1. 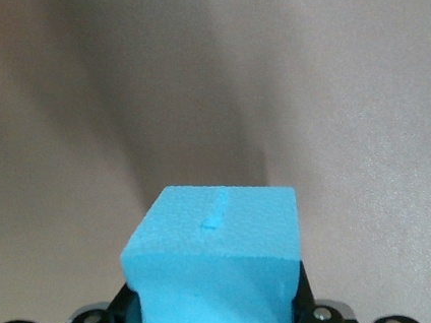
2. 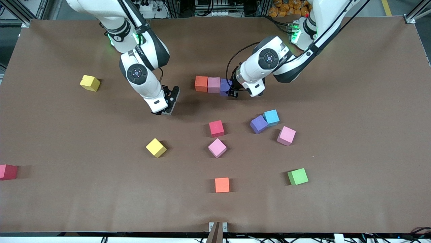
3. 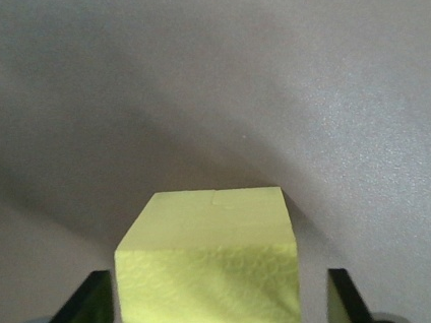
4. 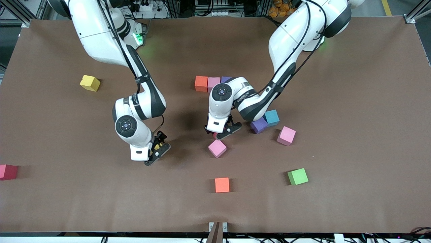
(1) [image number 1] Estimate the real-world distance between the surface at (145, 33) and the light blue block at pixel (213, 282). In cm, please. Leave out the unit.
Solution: 14.3
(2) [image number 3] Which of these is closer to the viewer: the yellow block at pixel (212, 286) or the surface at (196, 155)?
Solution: yellow block at pixel (212, 286)
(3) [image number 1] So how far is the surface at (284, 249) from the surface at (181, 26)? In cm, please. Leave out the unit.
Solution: 13.6
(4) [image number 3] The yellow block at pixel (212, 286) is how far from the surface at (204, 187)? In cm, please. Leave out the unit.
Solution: 6.7
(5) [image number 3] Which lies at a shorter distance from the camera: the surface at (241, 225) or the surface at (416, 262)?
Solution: surface at (241, 225)
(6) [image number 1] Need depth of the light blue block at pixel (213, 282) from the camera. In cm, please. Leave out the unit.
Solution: 12.8
